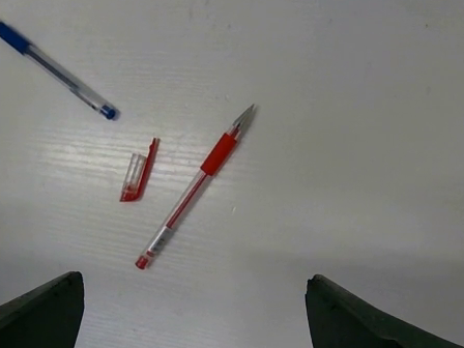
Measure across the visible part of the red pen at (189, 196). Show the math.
Real size ≈ 13.6 cm
Edge pixels: (140, 267), (253, 105)
Size in pixels = sqrt((253 - 140)^2 + (267 - 105)^2) = 198 px
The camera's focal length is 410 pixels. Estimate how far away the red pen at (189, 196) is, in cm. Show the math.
Depth = focal length * real size / size in pixels = 410 * 13.6 / 198 = 28.2 cm
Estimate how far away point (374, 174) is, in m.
0.26
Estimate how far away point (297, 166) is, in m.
0.27
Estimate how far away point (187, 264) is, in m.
0.29
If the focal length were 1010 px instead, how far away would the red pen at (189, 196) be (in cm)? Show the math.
Depth = focal length * real size / size in pixels = 1010 * 13.6 / 198 = 69.4 cm
